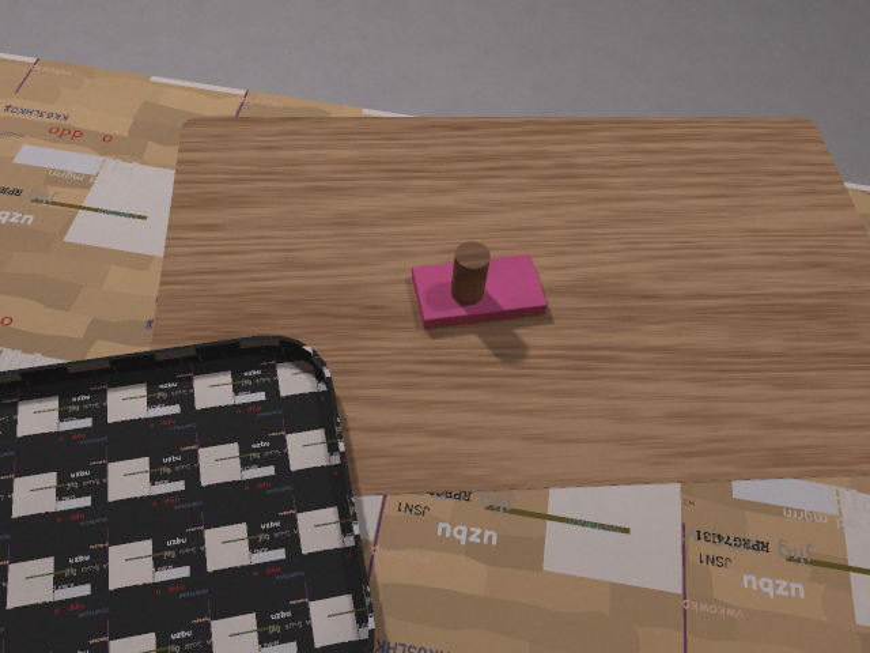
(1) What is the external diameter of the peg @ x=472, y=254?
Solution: 24 mm
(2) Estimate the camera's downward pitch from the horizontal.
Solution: 54°
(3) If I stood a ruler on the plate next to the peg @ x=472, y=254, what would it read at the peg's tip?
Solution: 40 mm
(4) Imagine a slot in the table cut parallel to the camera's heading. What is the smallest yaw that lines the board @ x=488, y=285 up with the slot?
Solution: 74°
